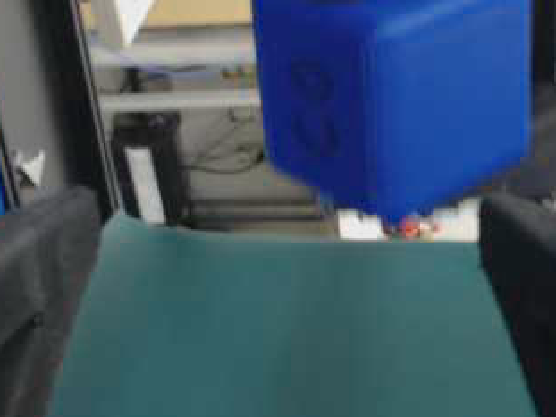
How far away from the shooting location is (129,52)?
8.364 feet

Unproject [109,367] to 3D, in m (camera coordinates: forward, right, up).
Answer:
(0.786, -0.112, -0.106)

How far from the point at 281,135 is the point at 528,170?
68 millimetres

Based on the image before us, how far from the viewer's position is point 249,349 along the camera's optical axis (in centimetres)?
79.8

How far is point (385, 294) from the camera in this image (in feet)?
2.77

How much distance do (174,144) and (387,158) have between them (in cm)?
276.0

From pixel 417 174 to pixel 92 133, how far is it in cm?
70.1

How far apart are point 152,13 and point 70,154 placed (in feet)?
5.42

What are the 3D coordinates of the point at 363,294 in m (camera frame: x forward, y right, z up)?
(0.847, 0.062, -0.062)

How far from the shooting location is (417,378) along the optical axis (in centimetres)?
75.5

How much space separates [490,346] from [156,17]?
183.0 cm

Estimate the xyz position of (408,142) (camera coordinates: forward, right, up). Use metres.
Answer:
(0.212, 0.024, 0.012)

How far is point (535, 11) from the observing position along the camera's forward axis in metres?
0.28

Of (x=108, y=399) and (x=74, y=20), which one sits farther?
(x=74, y=20)

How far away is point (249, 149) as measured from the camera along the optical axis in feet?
10.44

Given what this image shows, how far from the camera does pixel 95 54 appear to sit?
2505 millimetres

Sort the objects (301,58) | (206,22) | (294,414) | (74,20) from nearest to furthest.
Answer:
(301,58)
(294,414)
(74,20)
(206,22)

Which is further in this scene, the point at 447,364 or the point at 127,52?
the point at 127,52

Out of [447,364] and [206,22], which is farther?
[206,22]

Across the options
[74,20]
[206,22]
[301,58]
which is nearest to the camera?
[301,58]

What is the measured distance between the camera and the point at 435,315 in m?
0.81

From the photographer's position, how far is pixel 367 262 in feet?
2.91

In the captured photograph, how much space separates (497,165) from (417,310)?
597 mm
